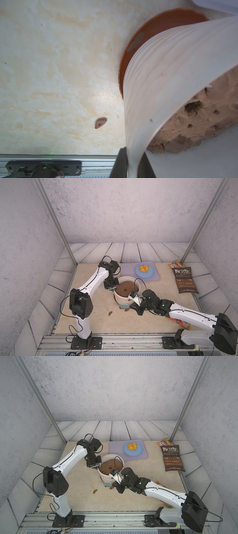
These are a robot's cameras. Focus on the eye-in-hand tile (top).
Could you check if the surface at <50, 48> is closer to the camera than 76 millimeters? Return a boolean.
False
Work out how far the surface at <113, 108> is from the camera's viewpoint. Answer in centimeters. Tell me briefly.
The surface at <113, 108> has a depth from the camera of 25.1 centimeters.
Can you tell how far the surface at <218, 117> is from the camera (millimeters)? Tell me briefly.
From where the picture was taken, the surface at <218, 117> is about 115 millimeters away.
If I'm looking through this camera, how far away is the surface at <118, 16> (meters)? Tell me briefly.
From where the picture was taken, the surface at <118, 16> is about 0.167 meters away.
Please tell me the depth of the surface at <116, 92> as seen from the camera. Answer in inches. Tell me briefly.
The camera sees the surface at <116, 92> at a depth of 9.1 inches.
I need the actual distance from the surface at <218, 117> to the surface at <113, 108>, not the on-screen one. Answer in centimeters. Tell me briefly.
distance from the surface at <218, 117> to the surface at <113, 108> is roughly 19.5 centimeters
